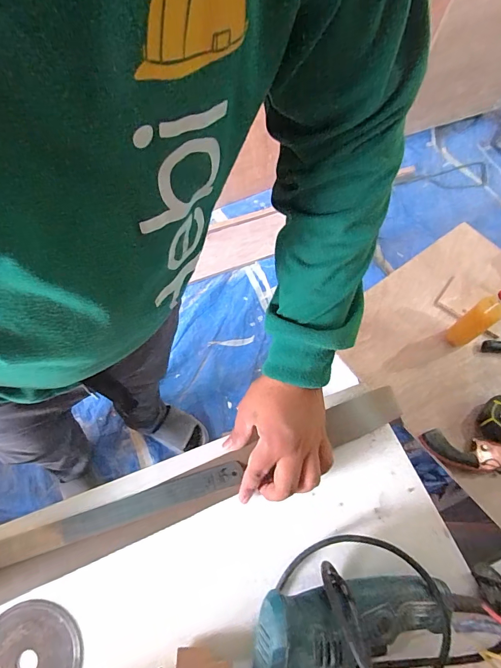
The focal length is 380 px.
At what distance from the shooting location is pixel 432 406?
0.802 meters

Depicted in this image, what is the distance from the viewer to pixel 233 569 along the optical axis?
0.393 m

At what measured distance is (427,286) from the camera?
95.1 centimetres

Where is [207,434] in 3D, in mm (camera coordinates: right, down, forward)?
(-138, 313, 1173)

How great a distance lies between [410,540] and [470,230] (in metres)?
0.873

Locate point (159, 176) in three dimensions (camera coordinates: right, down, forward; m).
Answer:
(-0.058, -0.099, 0.244)

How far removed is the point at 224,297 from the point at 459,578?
3.717ft

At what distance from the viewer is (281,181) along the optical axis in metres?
0.382

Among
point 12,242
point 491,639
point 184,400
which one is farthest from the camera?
point 184,400

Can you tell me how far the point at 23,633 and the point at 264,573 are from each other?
0.245m

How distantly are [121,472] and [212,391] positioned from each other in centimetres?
37.7

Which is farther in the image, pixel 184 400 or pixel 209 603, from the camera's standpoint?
pixel 184 400

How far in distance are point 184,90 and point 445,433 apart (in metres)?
0.763

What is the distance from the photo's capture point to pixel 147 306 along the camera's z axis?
1.001 feet

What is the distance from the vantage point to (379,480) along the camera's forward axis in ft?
1.432

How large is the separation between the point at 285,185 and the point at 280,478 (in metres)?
0.286

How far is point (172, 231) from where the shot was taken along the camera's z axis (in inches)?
10.97

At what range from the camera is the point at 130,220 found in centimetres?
24.6

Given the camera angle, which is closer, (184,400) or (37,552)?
(37,552)

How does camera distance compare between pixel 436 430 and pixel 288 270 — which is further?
pixel 436 430

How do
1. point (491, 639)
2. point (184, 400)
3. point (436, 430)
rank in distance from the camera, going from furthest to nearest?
point (184, 400) > point (436, 430) > point (491, 639)

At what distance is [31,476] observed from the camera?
1.090 metres

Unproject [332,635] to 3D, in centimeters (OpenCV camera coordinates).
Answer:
(6.6, 24.7, 30.7)
